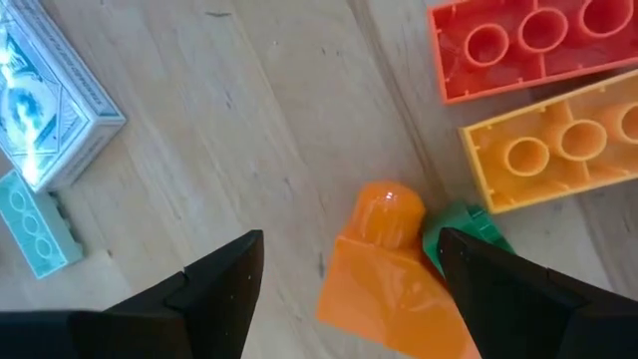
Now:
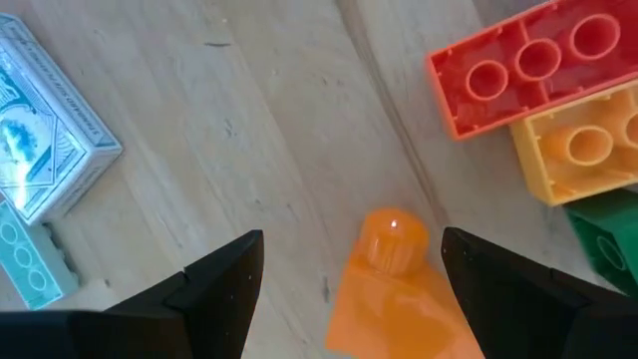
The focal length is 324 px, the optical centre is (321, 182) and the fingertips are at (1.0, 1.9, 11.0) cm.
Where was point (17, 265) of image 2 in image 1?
[25, 233]
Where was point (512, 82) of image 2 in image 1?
[512, 50]
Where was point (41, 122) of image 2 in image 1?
[47, 90]
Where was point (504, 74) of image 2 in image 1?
[505, 40]
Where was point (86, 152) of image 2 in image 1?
[89, 120]
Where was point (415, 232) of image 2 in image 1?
[409, 206]
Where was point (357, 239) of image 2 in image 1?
[353, 213]
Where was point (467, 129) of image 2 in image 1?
[458, 93]
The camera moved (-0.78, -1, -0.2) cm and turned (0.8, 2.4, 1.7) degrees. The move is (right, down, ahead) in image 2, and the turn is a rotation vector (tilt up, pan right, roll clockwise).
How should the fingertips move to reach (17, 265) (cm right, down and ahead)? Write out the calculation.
Same point in image 1: (25, 233)
Lens distortion: small
Without the rotation = (25, 233) rotated by (-0.8, -2.4, -1.7) degrees = (0, 249)
Disparity in x = 0 - 17 = -17 px
Pixels from centre = 0 - 321 = -321 px
Depth = (focal length · move right - pixels from centre · move ahead) / disparity = (324 · (-0.78) - (-321) · (-0.2)) / (-17) = (-252.72 - 64.2) / (-17) = -316.92 / (-17) = 18.6 cm
Right of the camera ≈ -17.7 cm
Down from the camera ≈ 4.8 cm
Offset = (right, down, depth) - fingertips = (-17.7, 4.8, 18.6) - (1.0, 1.9, 11.0) = (-18.7, 2.9, 7.6) cm
Between the fingers? no
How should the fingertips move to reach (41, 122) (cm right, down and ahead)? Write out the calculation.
Same point in image 1: (47, 90)
Lens distortion: small
Without the rotation = (47, 90) rotated by (-0.8, -2.4, -1.7) degrees = (21, 100)
Disparity in y = 100 - 122 = -22 px
Pixels from centre = 100 - 182 = -82 px
Depth = (focal length · move down - pixels from centre · move ahead) / disparity = (324 · (-1) - (-82) · (-0.2)) / (-22) = (-324 - 16.4) / (-22) = -340.4 / (-22) = 15.5 cm
Right of the camera ≈ -13.6 cm
Down from the camera ≈ -3.0 cm
Offset = (right, down, depth) - fingertips = (-13.6, -3.0, 15.5) - (1.0, 1.9, 11.0) = (-14.6, -4.9, 4.5) cm
Between the fingers? no
